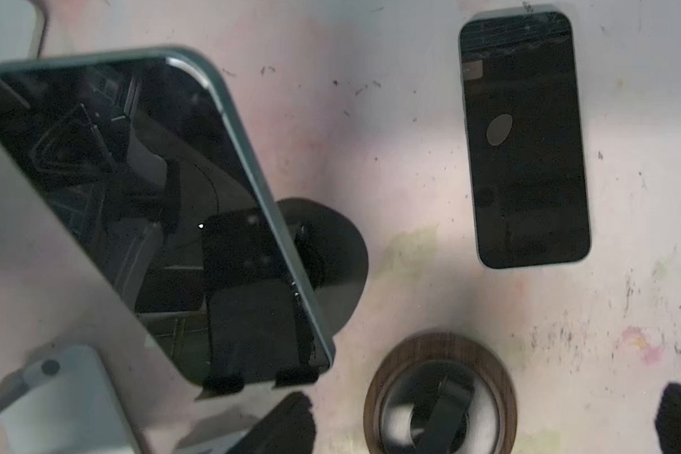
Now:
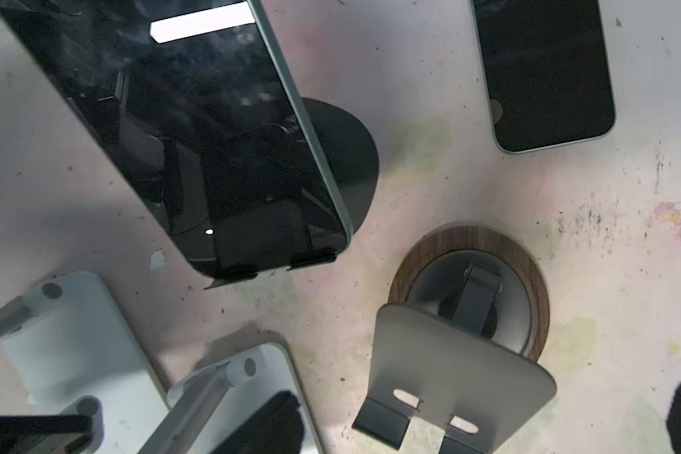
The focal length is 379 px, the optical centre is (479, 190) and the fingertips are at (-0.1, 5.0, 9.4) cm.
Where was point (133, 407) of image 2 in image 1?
out of view
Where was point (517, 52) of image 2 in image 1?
[504, 175]
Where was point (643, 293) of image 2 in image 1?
[607, 411]
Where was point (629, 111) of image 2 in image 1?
[605, 238]
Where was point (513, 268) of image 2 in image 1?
[485, 379]
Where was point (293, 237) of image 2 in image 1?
[279, 359]
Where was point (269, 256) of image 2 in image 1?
[256, 371]
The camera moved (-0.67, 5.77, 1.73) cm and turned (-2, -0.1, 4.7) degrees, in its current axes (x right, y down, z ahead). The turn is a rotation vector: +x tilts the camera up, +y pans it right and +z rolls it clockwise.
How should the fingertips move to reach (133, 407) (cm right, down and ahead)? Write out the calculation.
In image 1: out of view, so can't triangulate
Estimated depth ≈ 21.9 cm
Right of the camera ≈ -20.1 cm
Down from the camera ≈ 11.7 cm
Offset = (right, down, depth) - fingertips = (-20.1, 11.7, 21.9) - (-0.1, 5.0, 9.4) = (-20.0, 6.7, 12.5) cm
Between the fingers? no
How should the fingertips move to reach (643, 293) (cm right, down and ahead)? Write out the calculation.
In image 1: (607, 411)
Lens distortion: small, but non-square pixels can throw off triangulation
Estimated depth ≈ 22.5 cm
Right of the camera ≈ 9.7 cm
Down from the camera ≈ 5.7 cm
Offset = (right, down, depth) - fingertips = (9.7, 5.7, 22.5) - (-0.1, 5.0, 9.4) = (9.8, 0.7, 13.1) cm
Between the fingers? no
